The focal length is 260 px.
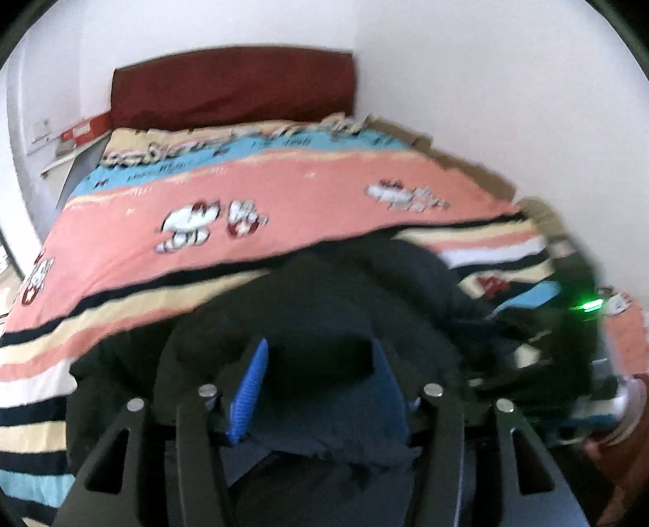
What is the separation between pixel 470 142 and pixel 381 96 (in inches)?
25.75

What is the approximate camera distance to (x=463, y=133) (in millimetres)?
828

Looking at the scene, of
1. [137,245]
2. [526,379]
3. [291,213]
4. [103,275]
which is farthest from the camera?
[291,213]

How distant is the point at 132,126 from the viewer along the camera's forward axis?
0.91 meters

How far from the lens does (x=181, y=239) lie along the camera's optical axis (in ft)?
1.46

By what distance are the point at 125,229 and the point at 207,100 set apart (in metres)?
0.99

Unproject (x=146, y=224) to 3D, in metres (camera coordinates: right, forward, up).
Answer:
(-0.408, 0.477, 0.096)

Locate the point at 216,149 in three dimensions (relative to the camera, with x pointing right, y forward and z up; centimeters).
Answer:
(-43.7, 89.6, 46.9)

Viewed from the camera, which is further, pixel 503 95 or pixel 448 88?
pixel 448 88

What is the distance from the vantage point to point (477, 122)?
748 millimetres

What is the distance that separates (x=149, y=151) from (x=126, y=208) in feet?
1.80

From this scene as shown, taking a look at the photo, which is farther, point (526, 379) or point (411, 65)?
point (411, 65)

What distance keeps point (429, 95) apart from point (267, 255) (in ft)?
3.47

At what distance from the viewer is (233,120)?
1.17 m

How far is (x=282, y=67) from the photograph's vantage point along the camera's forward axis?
1.11 metres

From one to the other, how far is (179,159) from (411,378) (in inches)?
41.50

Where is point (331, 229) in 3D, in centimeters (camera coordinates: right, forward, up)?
(1.4, 52.8, 7.0)

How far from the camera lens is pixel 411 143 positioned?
108.8 cm

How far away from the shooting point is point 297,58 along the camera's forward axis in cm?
110.5

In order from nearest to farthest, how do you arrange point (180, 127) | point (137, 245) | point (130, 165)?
1. point (137, 245)
2. point (130, 165)
3. point (180, 127)

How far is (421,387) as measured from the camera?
0.250 ft

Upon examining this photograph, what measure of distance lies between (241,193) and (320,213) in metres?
0.22
